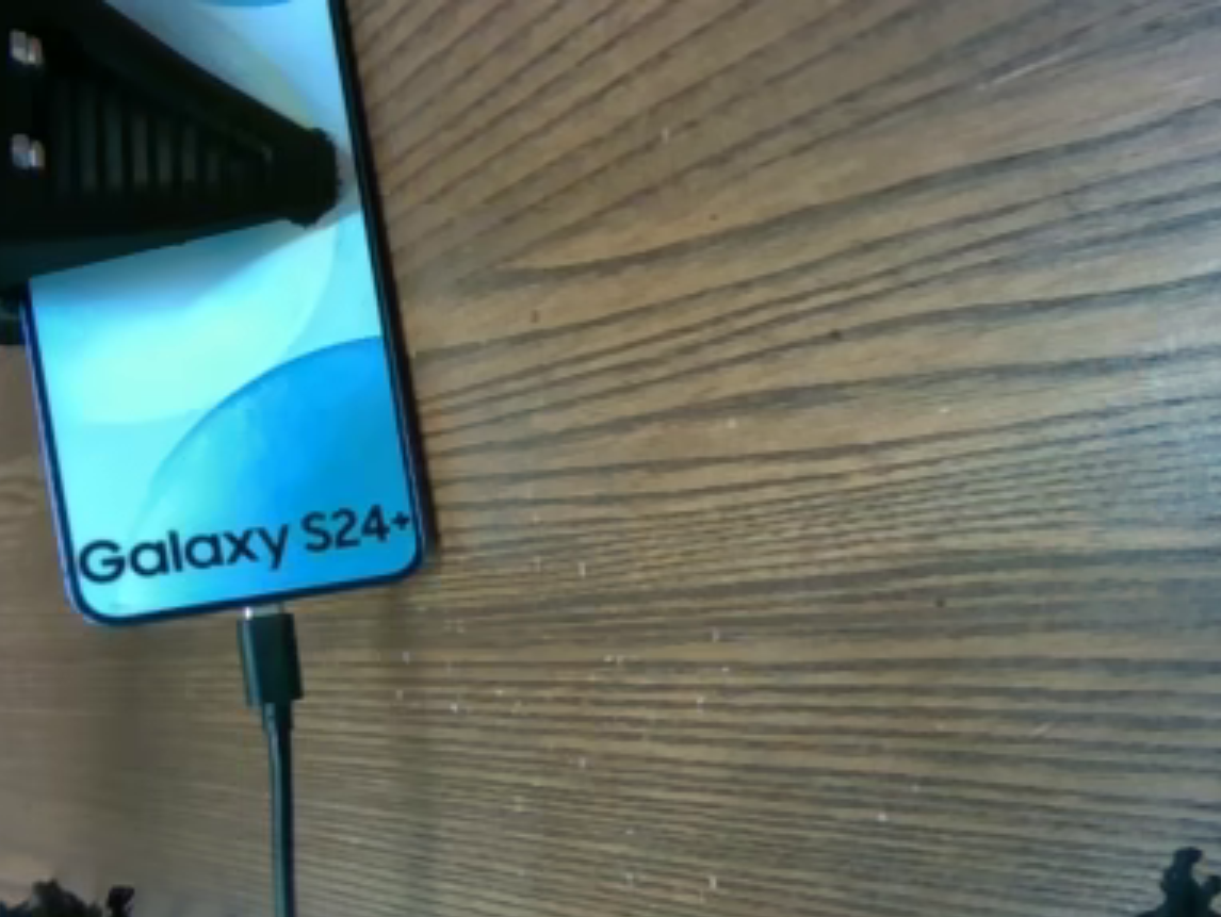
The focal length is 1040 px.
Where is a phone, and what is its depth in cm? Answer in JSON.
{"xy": [215, 346], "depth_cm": 22.1}
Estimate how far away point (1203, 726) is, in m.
0.152
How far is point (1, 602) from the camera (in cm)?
42.0
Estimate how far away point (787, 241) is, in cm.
18.4
